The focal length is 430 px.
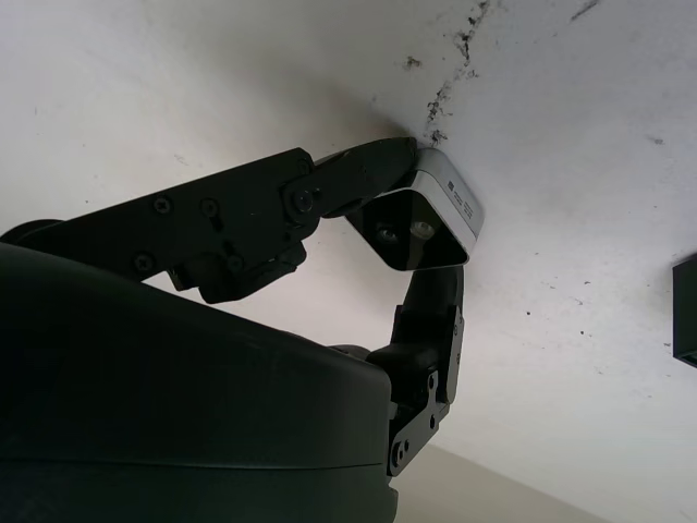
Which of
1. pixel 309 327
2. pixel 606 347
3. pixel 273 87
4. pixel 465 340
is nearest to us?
pixel 273 87

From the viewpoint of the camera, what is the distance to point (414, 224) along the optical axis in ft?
0.481

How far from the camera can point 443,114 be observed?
0.469 feet

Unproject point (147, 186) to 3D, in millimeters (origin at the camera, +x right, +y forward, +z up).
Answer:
(-130, 264, 47)

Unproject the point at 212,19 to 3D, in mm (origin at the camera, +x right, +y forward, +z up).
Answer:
(-50, 147, 84)

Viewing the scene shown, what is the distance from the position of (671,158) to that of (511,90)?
0.051 m

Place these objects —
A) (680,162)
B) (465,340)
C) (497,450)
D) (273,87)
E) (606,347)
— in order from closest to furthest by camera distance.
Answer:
1. (680,162)
2. (273,87)
3. (606,347)
4. (465,340)
5. (497,450)

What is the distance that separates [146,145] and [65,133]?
63 mm

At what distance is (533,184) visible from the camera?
15.2cm

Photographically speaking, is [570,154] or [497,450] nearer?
[570,154]

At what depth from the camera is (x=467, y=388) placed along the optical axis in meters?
0.345

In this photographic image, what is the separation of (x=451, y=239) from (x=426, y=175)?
2.4 centimetres

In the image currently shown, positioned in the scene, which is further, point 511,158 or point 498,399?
point 498,399

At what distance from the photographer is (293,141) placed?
0.182 m

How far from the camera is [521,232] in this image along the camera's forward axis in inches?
6.87

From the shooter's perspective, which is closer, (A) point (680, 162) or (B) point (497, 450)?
(A) point (680, 162)

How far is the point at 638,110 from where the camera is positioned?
0.117m

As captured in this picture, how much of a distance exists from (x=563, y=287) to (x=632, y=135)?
0.283 ft

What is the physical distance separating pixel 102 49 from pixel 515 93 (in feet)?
0.555

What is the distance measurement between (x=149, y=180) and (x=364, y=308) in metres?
0.157

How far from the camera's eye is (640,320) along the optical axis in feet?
0.631

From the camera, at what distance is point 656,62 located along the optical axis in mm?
106

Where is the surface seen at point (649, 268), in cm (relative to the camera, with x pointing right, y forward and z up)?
(11.2, 16.3, -0.2)
